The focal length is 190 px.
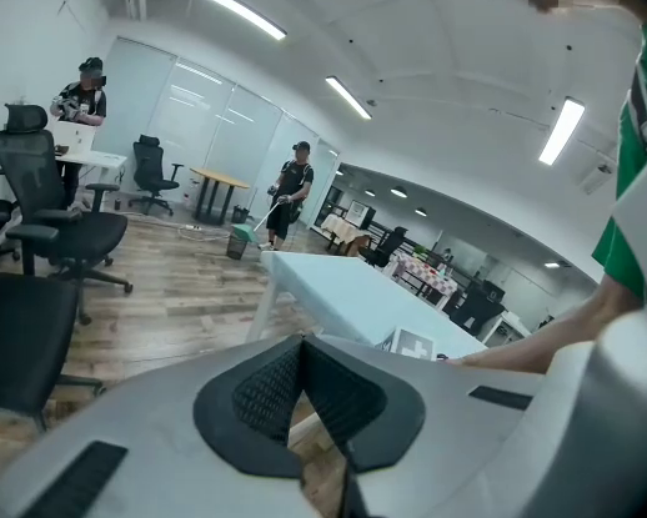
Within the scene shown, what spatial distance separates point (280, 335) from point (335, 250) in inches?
119.49

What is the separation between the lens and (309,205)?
15.793 feet

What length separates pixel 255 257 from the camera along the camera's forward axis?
2275 millimetres

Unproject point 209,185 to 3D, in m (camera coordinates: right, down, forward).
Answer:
(-1.921, -1.244, 2.698)

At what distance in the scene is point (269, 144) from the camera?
3207 millimetres

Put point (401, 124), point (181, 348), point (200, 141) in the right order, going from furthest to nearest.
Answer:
point (401, 124) → point (200, 141) → point (181, 348)

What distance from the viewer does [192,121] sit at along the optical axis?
6.915 ft

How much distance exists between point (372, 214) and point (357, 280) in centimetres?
276.8

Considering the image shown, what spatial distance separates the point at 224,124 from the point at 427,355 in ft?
12.294

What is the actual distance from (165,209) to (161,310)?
206.1 centimetres

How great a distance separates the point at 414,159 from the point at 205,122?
4062 mm

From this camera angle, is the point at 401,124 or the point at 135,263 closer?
the point at 135,263

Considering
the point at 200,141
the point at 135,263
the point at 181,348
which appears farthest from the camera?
the point at 200,141

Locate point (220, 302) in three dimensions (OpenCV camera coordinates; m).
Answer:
(-0.788, 0.353, 1.322)

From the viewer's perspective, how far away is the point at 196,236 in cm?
199.5

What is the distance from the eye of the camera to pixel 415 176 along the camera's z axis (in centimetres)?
359.1

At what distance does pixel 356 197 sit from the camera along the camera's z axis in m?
5.556

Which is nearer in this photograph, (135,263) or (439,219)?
(135,263)

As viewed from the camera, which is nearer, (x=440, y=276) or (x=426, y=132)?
(x=440, y=276)

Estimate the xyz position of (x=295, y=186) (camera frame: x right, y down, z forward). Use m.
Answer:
(-0.341, -0.909, 2.239)

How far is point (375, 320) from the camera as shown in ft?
2.161

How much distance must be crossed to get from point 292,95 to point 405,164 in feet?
9.008

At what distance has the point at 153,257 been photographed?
1.274 m
